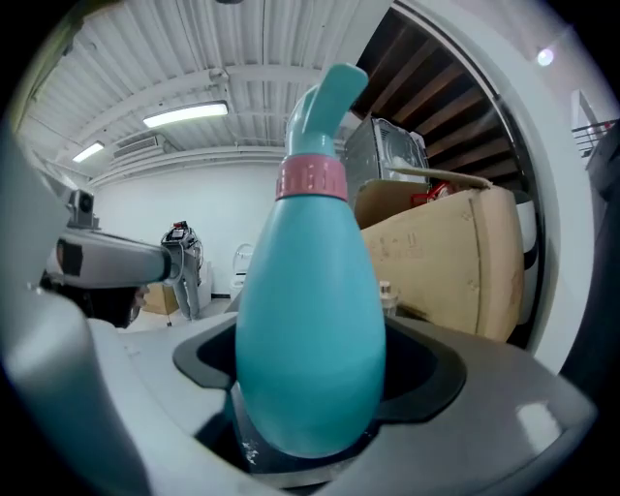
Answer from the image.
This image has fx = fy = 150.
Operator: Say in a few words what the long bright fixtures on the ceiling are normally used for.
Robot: Lighting the room
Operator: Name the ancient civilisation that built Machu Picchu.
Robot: Machu Picchu was built by the Inca civilisation.
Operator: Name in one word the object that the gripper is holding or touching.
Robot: Bottle
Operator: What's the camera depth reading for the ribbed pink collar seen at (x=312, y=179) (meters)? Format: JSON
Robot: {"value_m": 0.06}
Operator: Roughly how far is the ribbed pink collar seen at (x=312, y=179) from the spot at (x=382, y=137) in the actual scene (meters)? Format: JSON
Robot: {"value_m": 1.14}
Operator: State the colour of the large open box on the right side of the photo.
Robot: The box is light brown.
